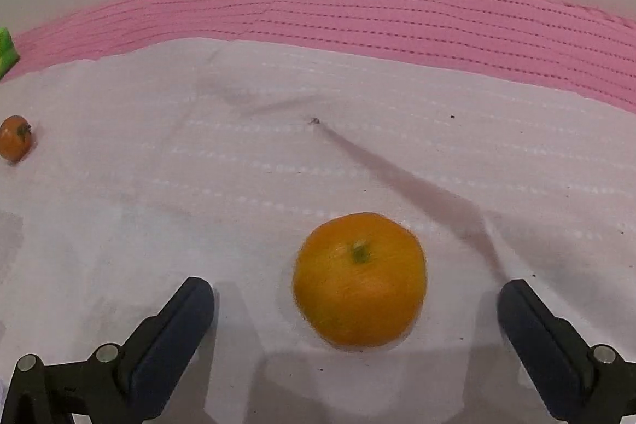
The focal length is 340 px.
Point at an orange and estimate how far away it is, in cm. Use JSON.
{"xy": [361, 267], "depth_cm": 9.2}
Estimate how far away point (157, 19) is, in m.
0.249
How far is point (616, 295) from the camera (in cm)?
10.5
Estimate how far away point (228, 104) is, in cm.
16.5
